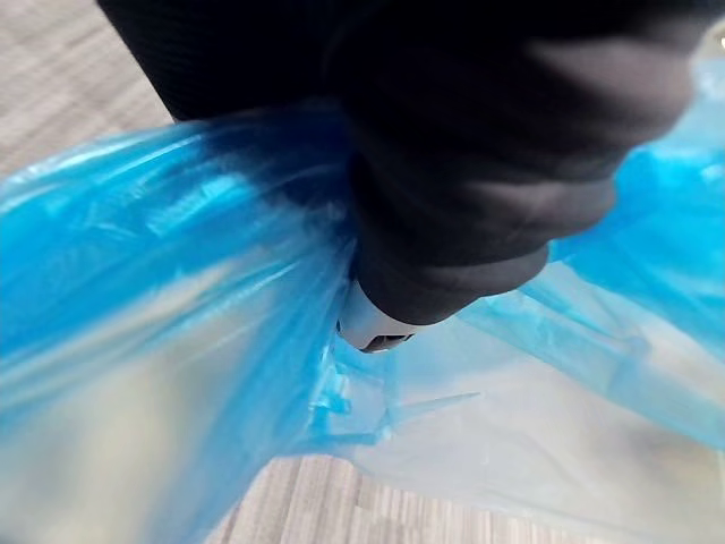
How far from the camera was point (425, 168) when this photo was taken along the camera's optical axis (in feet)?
0.223

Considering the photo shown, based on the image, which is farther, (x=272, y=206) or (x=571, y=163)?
(x=272, y=206)

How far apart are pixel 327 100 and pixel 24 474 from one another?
0.622 ft

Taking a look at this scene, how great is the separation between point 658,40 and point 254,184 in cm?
12.0

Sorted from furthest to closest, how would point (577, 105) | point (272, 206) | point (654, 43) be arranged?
point (272, 206) → point (654, 43) → point (577, 105)

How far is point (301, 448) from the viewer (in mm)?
191

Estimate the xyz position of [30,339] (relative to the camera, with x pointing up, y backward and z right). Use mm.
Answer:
(-21, -127, -127)

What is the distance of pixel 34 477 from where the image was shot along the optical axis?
139 millimetres

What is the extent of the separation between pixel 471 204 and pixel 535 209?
0.040 ft

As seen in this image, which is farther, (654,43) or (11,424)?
(11,424)

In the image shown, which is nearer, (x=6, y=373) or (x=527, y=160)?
(x=527, y=160)

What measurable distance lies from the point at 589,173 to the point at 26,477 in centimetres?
22.3

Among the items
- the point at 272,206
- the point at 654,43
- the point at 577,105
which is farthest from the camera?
the point at 272,206

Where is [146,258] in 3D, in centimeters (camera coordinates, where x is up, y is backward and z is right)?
(0.9, -13.2, -8.6)

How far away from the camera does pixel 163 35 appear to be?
115 millimetres

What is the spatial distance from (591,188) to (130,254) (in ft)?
0.488

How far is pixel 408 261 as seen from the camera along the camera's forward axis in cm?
8.7

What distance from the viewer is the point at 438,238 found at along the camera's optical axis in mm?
78

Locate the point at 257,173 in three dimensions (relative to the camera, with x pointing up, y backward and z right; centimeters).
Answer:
(3.8, -12.0, -4.0)

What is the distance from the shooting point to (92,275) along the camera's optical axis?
5.08 inches

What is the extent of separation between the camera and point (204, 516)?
171 millimetres

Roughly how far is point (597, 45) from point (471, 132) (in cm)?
2.0

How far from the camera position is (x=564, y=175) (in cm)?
6.3
